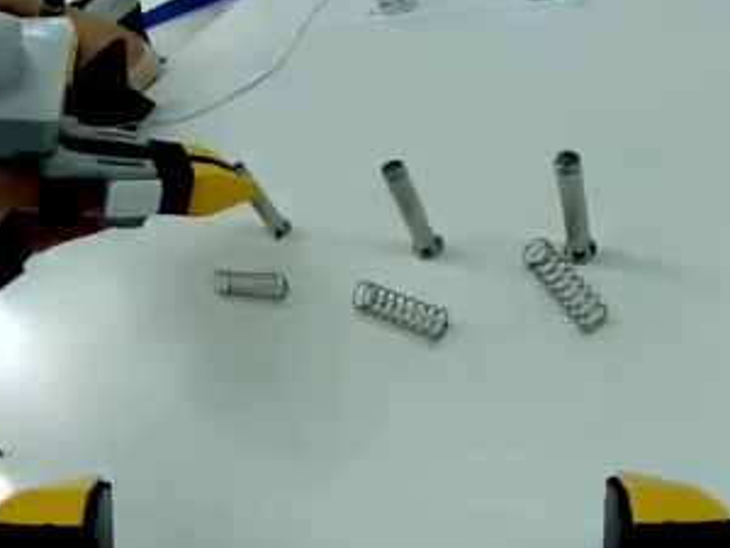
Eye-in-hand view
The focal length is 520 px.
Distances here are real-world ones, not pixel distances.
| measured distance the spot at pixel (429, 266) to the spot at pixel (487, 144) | 10 cm |
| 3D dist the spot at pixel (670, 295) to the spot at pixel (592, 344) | 4 cm |
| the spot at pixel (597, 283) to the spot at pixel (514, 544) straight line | 12 cm |
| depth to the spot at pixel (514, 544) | 16 cm |
